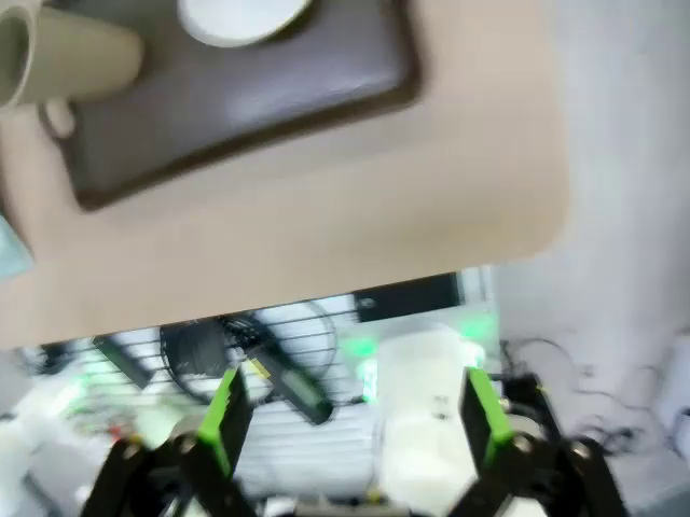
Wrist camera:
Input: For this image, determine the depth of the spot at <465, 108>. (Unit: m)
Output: 0.320
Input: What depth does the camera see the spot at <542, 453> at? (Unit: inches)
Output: 3.4
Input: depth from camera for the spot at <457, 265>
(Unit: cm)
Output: 37.5
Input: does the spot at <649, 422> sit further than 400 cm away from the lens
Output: no
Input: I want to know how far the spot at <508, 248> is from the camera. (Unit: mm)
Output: 363
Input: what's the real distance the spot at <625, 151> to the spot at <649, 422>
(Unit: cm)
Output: 148.2
